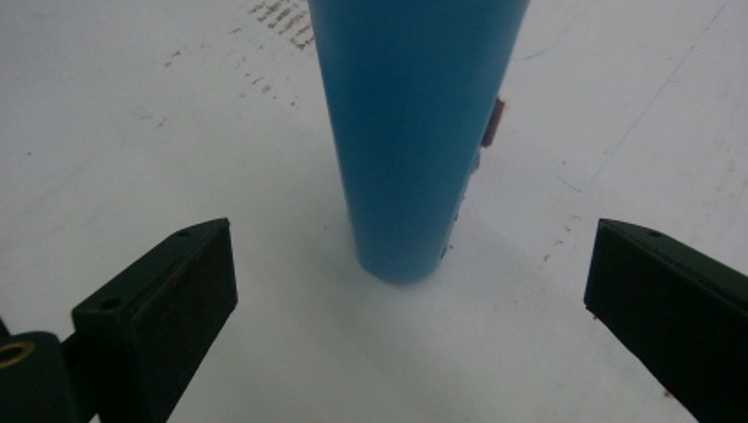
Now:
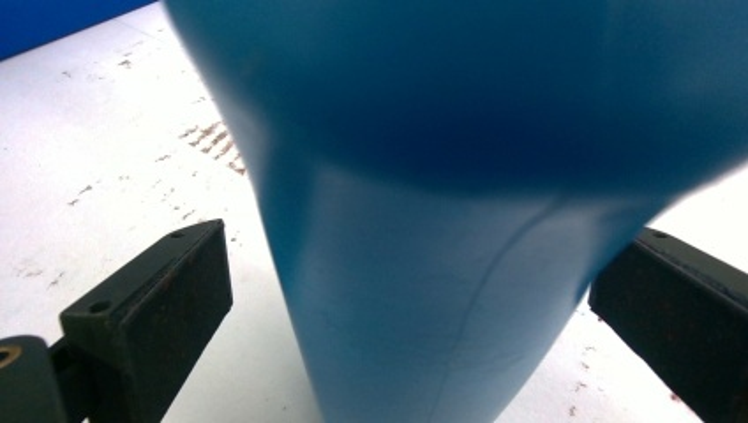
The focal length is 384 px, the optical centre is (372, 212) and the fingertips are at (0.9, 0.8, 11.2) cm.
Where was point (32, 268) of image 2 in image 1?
[144, 113]
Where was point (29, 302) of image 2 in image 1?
[144, 136]
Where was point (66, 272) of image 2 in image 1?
[167, 118]
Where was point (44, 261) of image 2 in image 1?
[152, 108]
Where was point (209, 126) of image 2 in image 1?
[273, 3]
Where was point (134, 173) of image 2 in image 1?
[213, 43]
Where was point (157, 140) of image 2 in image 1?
[230, 14]
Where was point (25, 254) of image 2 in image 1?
[138, 102]
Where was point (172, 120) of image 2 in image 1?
out of view
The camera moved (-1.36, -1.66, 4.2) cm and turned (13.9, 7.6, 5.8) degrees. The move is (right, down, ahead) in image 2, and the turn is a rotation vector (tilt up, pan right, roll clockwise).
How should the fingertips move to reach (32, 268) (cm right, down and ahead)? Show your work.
In image 1: (144, 113)
Lens distortion: small
Corrected for the turn = (144, 113) rotated by (-13.9, -7.6, -5.8) degrees = (71, 231)
Shift in x = 71 - 32 = 39 px
Pixels from centre = 71 - 372 = -301 px
Depth = (focal length * move right - pixels from centre * move ahead) / shift = (384 * (-1.36) - (-301) * 4.2) / 39 = (-522.24 - (-1264.2)) / 39 = 741.96 / 39 = 19.0 cm
Right of the camera ~ -17.0 cm
Down from the camera ~ 2.8 cm
From the fingertips = (right, down, depth) - fingertips = (-17.0, 2.8, 19.0) - (0.9, 0.8, 11.2) = (-17.9, 2.0, 7.8) cm
Between the fingers? no
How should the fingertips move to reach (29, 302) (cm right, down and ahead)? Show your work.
In image 1: (144, 136)
Lens distortion: small
Corrected for the turn = (144, 136) rotated by (-13.9, -7.6, -5.8) degrees = (70, 255)
Shift in y = 255 - 302 = -47 px
Pixels from centre = 255 - 212 = 43 px
Depth = (focal length * move down - pixels from centre * move ahead) / shift = (384 * (-1.66) - 43 * 4.2) / (-47) = (-637.44 - 180.6) / (-47) = -818.04 / (-47) = 17.4 cm
Right of the camera ~ -15.7 cm
Down from the camera ~ 4.1 cm
From the fingertips = (right, down, depth) - fingertips = (-15.7, 4.1, 17.4) - (0.9, 0.8, 11.2) = (-16.6, 3.3, 6.2) cm
Between the fingers? no
